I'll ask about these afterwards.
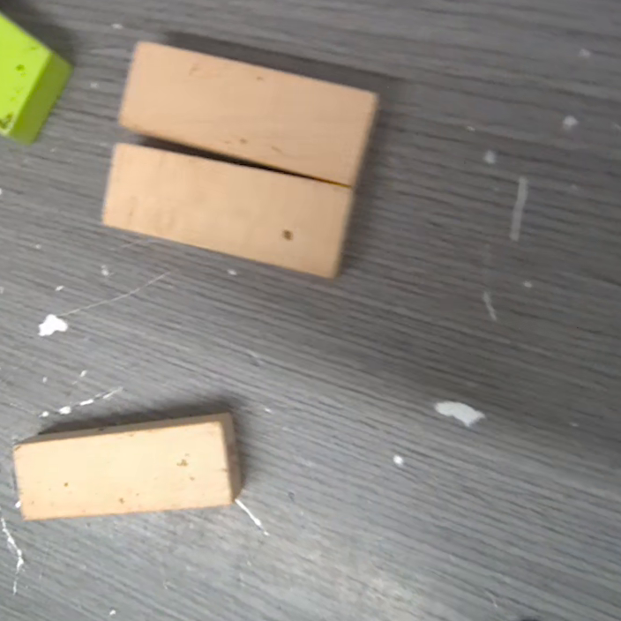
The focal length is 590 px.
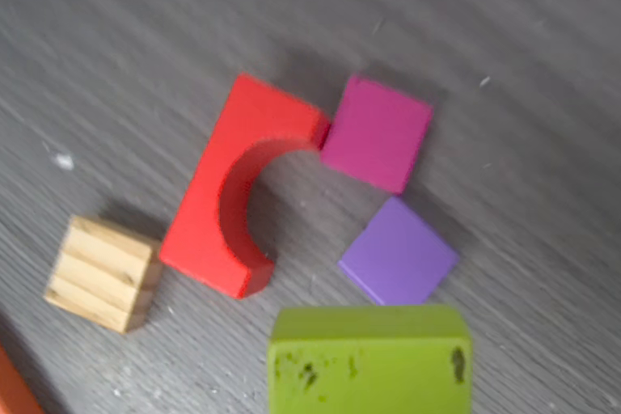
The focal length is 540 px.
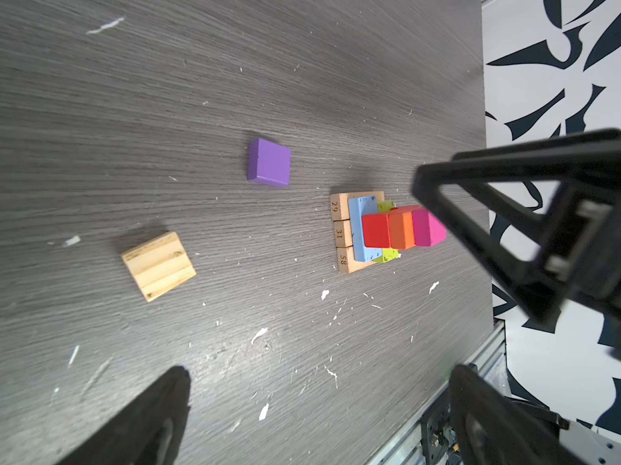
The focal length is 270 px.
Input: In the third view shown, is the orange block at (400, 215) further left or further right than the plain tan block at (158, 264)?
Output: Right.
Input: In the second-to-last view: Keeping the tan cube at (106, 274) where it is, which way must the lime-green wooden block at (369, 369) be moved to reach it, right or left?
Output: Left.
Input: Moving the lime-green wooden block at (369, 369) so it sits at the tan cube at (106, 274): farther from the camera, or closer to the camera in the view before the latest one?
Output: Farther.
